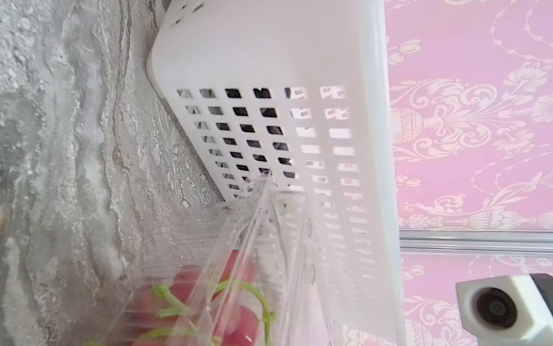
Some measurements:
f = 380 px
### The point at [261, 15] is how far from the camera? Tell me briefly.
The point at [261, 15] appears at a camera distance of 0.148 m.

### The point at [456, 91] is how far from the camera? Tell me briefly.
The point at [456, 91] appears at a camera distance of 0.670 m.

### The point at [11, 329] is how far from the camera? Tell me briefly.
The point at [11, 329] appears at a camera distance of 0.103 m.

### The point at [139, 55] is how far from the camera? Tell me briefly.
The point at [139, 55] appears at a camera distance of 0.187 m.

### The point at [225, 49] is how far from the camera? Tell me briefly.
The point at [225, 49] appears at a camera distance of 0.161 m.

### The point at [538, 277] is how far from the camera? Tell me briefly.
The point at [538, 277] appears at a camera distance of 0.259 m.

